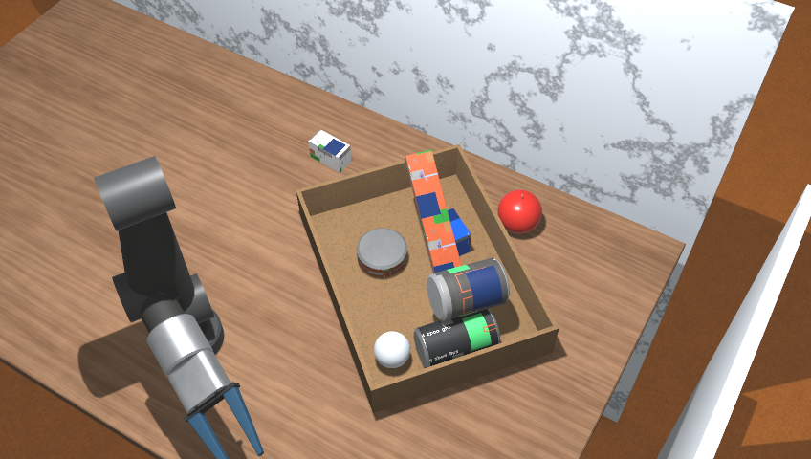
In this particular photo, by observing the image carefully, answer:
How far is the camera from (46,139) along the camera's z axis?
1.685 m

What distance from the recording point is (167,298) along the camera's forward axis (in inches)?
49.51

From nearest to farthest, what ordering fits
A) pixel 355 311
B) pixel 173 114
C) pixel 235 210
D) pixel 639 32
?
pixel 639 32
pixel 355 311
pixel 235 210
pixel 173 114

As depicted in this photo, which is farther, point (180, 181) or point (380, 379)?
point (180, 181)

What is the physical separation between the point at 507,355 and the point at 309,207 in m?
0.442

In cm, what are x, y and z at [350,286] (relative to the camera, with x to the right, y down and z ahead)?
(-9.1, 9.5, 147.3)

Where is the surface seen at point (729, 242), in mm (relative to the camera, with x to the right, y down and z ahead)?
(908, 36, 2484)

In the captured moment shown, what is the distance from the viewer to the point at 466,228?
1.477 m

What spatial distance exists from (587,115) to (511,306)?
13.54 inches

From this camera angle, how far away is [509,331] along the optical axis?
1.419m

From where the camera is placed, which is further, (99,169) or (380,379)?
(99,169)

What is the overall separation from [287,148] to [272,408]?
530mm

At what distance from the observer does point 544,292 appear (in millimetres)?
1466

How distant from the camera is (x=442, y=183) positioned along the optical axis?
160.5 centimetres

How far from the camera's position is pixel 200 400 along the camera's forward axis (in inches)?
47.22

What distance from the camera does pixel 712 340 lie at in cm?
229.7

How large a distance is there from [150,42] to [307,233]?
62.1 cm
